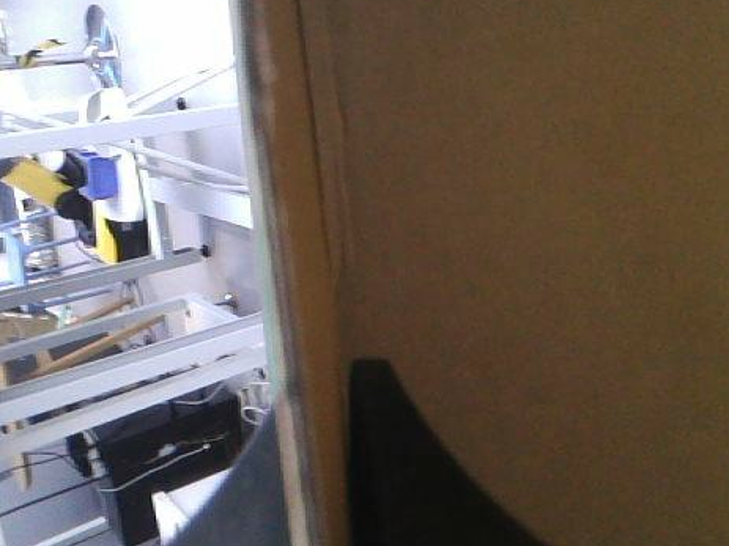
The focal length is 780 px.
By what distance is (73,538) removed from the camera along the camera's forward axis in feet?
7.292

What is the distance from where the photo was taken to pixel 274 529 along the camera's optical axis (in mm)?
76

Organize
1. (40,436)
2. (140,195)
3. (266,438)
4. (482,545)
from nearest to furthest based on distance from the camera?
(482,545)
(266,438)
(40,436)
(140,195)

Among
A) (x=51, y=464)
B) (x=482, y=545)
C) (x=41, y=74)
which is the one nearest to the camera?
(x=482, y=545)

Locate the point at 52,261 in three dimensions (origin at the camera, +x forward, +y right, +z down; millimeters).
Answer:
(4889, -1975, -70)

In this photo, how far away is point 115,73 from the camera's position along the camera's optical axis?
361.3 centimetres

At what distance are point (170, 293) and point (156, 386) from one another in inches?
58.40

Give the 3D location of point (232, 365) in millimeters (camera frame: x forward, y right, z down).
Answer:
(2388, -404, 283)

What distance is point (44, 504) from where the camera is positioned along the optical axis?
214.3cm

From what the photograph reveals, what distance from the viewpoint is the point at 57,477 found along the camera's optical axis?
222.5cm

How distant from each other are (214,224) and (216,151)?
1.245 ft

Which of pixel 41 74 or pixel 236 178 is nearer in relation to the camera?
pixel 236 178

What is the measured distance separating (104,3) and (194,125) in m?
1.922

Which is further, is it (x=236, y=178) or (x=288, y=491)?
(x=236, y=178)

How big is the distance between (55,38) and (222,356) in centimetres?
281.3

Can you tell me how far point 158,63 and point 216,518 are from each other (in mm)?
3320

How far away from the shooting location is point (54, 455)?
223.0 centimetres

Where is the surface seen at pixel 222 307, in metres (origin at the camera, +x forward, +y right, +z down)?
(3.158, -0.575, 0.140)

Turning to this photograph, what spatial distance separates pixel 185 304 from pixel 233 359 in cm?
93.9

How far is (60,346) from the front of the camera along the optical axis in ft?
10.132

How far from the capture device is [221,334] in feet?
7.328

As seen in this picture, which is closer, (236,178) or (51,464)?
(51,464)

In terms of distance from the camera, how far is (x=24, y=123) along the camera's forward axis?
221.9 cm
